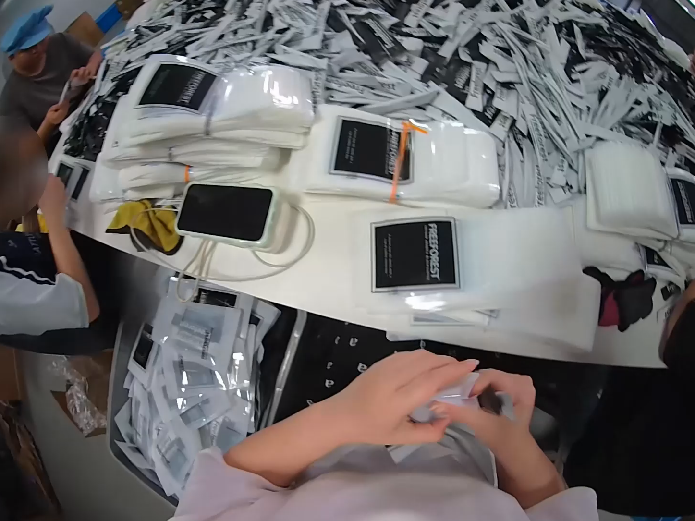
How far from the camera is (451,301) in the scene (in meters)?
0.318

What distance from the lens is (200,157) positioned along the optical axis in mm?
348

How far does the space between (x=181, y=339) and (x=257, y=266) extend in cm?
26.5

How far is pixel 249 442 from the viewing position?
10.60 inches

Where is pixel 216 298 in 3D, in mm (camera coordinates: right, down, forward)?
(-253, 72, 525)

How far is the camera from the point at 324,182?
1.143 ft

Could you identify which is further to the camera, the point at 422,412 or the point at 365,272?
the point at 365,272

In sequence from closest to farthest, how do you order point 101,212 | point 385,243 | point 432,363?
point 432,363, point 385,243, point 101,212

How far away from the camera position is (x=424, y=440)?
0.211 metres

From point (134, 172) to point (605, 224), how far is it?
0.668 meters

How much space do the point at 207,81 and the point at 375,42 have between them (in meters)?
0.252

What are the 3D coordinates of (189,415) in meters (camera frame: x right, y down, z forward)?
(-0.314, 0.301, 0.460)

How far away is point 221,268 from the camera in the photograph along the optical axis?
1.324 feet

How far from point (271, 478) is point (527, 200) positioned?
47.0 centimetres

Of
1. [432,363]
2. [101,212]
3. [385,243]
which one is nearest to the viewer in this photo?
[432,363]

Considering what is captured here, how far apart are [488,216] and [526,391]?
0.210 metres

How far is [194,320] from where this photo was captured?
504mm

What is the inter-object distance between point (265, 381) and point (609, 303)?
54.5 cm

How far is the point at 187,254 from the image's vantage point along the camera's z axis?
40.7 cm

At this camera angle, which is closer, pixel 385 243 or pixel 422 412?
pixel 422 412

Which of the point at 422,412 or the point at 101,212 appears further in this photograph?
the point at 101,212

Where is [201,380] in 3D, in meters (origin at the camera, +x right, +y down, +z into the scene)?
(-0.278, 0.225, 0.474)

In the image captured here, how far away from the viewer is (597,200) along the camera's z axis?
0.263 m
